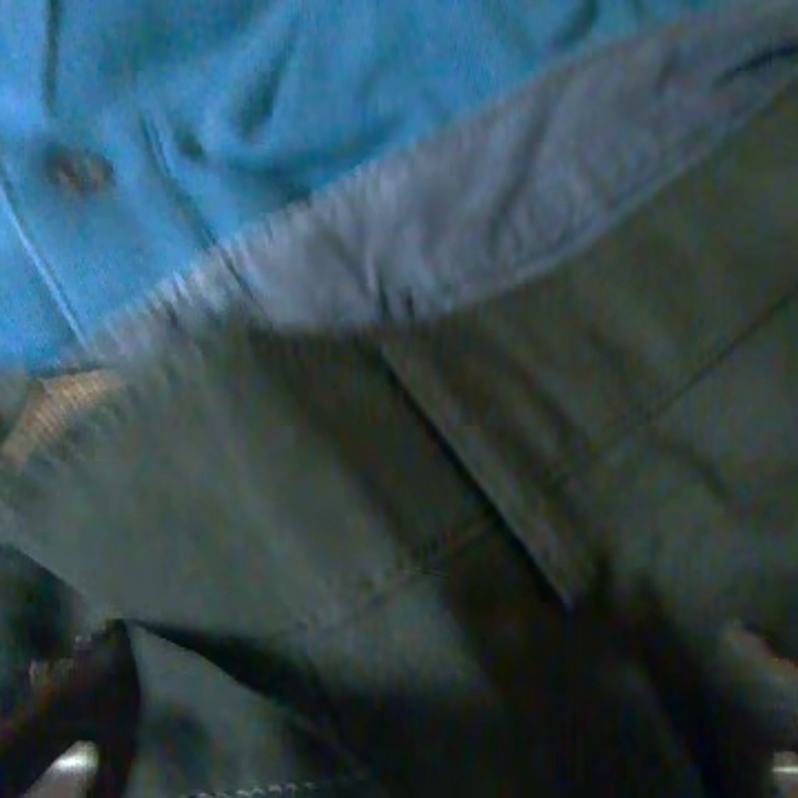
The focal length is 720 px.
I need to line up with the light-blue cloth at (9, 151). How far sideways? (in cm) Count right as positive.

-9.9

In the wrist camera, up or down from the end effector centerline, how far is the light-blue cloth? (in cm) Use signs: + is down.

-5.5

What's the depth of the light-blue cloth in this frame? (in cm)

16.1

